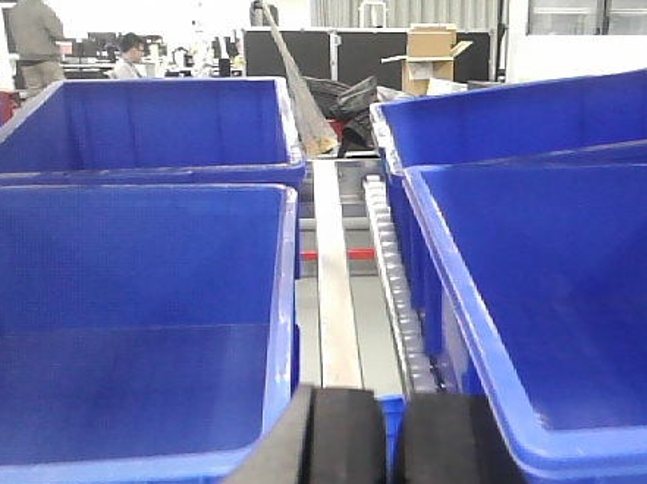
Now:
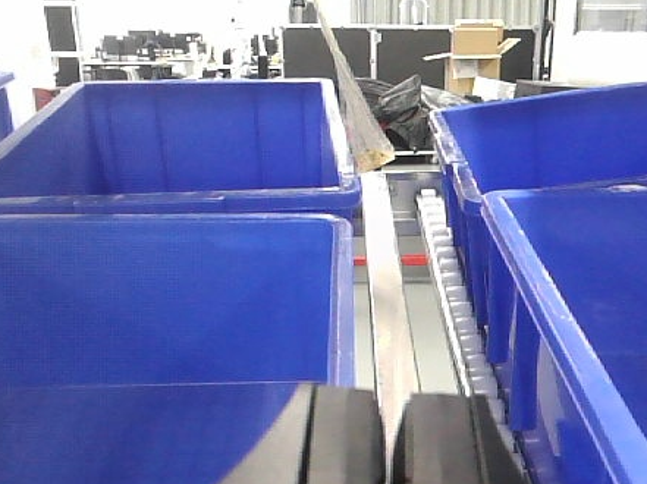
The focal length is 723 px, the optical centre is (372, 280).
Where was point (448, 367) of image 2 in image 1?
[384, 318]
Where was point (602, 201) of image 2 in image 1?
[501, 174]
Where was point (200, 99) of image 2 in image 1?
[168, 93]
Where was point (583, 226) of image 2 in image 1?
[486, 194]
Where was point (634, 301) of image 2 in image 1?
[531, 256]
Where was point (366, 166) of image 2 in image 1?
[313, 151]
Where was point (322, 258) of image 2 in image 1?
[273, 220]
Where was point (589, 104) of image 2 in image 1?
[506, 99]
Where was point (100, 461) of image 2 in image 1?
[94, 383]
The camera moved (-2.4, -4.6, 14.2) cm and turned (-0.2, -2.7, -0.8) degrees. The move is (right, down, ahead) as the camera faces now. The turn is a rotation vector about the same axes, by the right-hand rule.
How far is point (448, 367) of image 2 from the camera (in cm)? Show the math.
Match in image 1: (384, 318)
Lens distortion: small
With the camera's turn undone = (384, 318) rotated by (0.2, 2.7, 0.8) degrees = (418, 316)
Shift in y = 316 - 367 = -51 px
Pixels from centre = 316 - 280 = 36 px
Depth = (focal length × move down - pixels from centre × move ahead) / shift = (723 × (-4.6) - 36 × 14.2) / (-51) = (-3325.8 - 511.2) / (-51) = -3837 / (-51) = 75.2 cm
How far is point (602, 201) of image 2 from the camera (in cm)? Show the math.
Match in image 1: (501, 174)
Lens distortion: small
With the camera's turn undone = (501, 174) rotated by (0.2, 2.7, 0.8) degrees = (538, 172)
Shift in x = 538 - 602 = -64 px
Pixels from centre = 538 - 372 = 166 px
Depth = (focal length × move right - pixels from centre × move ahead) / shift = (723 × (-2.4) - 166 × 14.2) / (-64) = (-1735.2 - 2357.2) / (-64) = -4092.4 / (-64) = 63.9 cm
